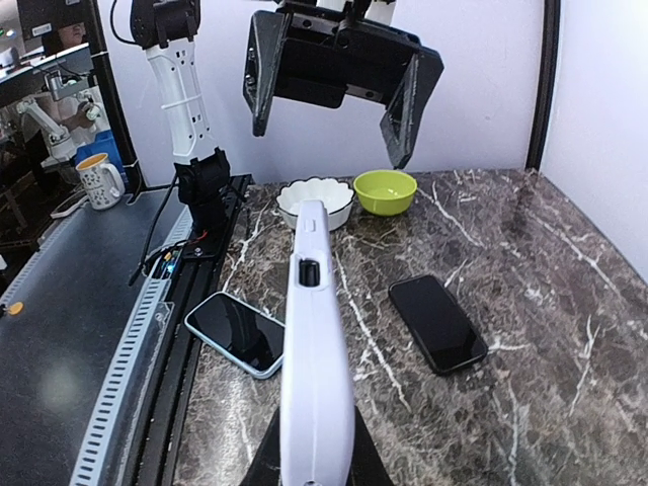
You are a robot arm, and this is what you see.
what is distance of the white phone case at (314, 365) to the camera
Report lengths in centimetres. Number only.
6
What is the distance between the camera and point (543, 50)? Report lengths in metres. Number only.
0.60
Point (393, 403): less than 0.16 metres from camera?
Nope.
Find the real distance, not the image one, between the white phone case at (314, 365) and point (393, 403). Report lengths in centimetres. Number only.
32
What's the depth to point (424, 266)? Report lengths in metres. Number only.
0.50
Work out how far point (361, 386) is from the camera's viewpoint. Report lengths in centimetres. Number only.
35
